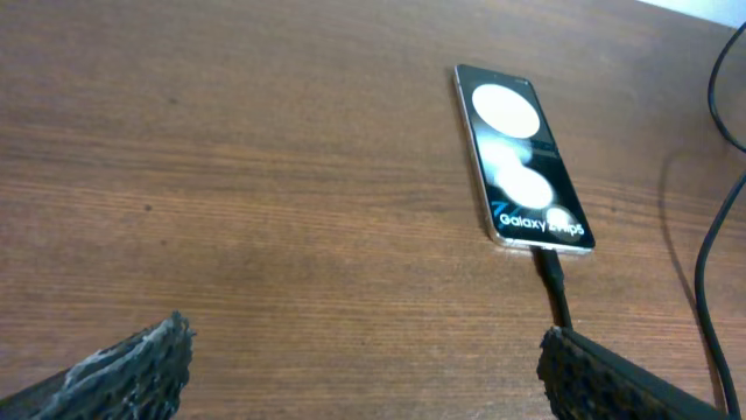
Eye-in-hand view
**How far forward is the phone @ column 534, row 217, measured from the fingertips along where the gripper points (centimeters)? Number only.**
13.6

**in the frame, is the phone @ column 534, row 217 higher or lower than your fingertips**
higher

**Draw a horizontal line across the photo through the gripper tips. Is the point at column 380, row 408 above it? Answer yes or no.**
no

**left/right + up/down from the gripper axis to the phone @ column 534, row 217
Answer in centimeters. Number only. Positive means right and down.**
(9.9, 3.3)

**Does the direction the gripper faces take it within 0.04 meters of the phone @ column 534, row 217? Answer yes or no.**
no

